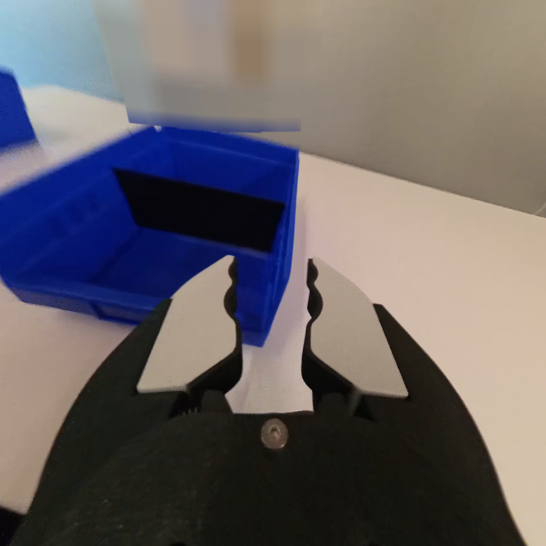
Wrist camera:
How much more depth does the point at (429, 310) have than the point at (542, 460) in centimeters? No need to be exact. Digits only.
11
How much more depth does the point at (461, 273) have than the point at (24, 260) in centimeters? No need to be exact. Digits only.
19
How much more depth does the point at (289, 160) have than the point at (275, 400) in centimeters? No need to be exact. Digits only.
17
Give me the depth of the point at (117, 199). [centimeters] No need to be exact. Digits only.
27
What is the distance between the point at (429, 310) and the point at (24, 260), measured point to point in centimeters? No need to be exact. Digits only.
42
